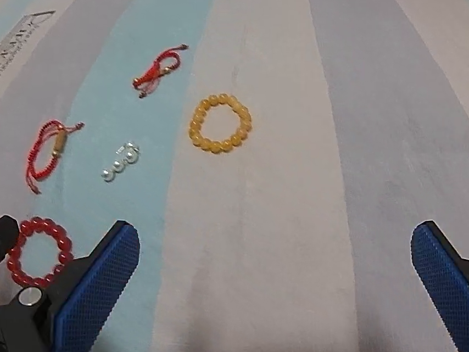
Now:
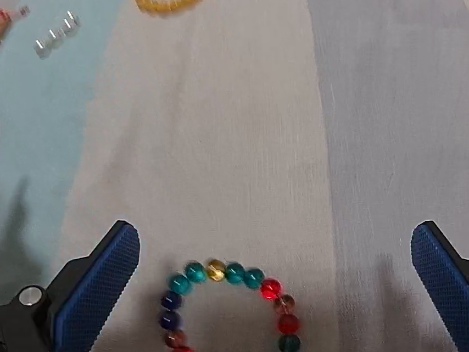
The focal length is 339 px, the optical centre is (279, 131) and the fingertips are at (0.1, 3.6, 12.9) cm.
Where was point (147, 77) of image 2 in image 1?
[210, 213]
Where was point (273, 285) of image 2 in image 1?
out of view
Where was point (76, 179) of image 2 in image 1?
[162, 297]
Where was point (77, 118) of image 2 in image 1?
[155, 245]
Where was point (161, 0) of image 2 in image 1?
[213, 138]
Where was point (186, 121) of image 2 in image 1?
[248, 254]
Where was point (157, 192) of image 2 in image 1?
[230, 310]
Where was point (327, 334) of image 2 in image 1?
out of view
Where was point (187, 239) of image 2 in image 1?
[254, 343]
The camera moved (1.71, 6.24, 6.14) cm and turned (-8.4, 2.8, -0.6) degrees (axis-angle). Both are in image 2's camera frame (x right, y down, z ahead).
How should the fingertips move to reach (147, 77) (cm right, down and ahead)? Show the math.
In image 1: (210, 213)
Lens distortion: too large to triangulate
Depth ≈ 20.6 cm
Right of the camera ≈ -8.6 cm
Down from the camera ≈ -3.6 cm
Offset = (right, down, depth) − fingertips = (-8.6, -3.6, 20.6) − (0.1, 3.6, 12.9) = (-8.7, -7.2, 7.7) cm
Between the fingers? no
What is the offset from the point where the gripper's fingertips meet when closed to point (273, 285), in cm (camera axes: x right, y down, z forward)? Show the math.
In image 1: out of view, so can't triangulate
Depth ≈ 14.7 cm
Right of the camera ≈ -0.3 cm
Down from the camera ≈ 7.2 cm
Offset = (right, down, depth) − fingertips = (-0.3, 7.2, 14.7) − (0.1, 3.6, 12.9) = (-0.4, 3.6, 1.8) cm
Between the fingers? no
